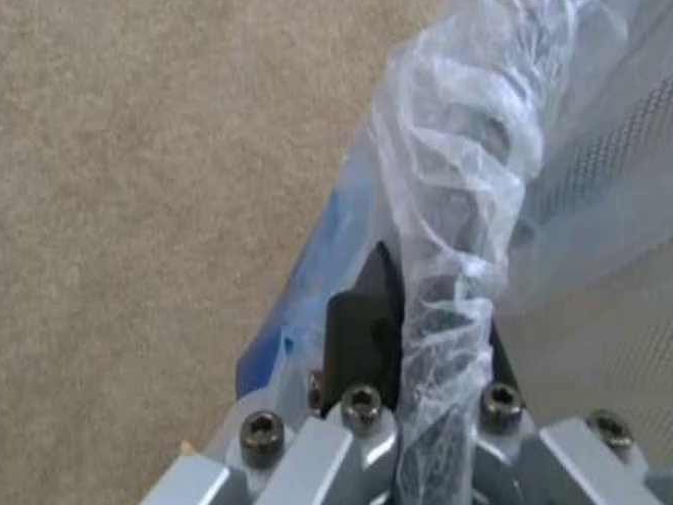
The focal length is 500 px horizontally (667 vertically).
distance from camera to the spot at pixel [470, 27]? Seen from the camera, the spot at pixel [470, 27] lies at a depth of 12.2 cm.
Is the separation between the spot at pixel [244, 326] and the camera under 70 cm? yes
If I'm looking through this camera, how far away is the spot at pixel [220, 152]? Along the camera's viewing axis, the spot at pixel [220, 152] is 45.2 cm out.
Quick one: depth of the spot at pixel [277, 108]? From the lens, the spot at pixel [277, 108] is about 47.3 cm away.
the depth at the spot at pixel [657, 56]? The range from the camera to the spot at pixel [657, 56] is 15.3 cm.
Quick one: depth of the spot at pixel [74, 118]? Measured from the camera, the spot at pixel [74, 118] is 43.6 cm away.
So how far away from us is the spot at pixel [216, 497] in this picture? From the viewpoint of this photo, the spot at pixel [216, 497] is 8.1 cm away.
